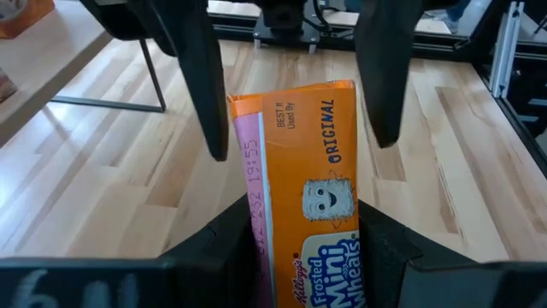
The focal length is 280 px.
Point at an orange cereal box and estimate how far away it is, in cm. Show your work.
Position in the image: (295, 124)
Edges: (250, 206), (356, 193)
Apparent size = sqrt((356 - 250)**2 + (206 - 193)**2) = 107 px
True size ~ 2.9 cm
Distance from the camera = focal length * true size / apparent size = 280 * 2.9 / 107 = 7.6 cm
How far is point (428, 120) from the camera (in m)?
0.422
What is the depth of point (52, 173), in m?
0.331
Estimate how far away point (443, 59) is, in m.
0.537
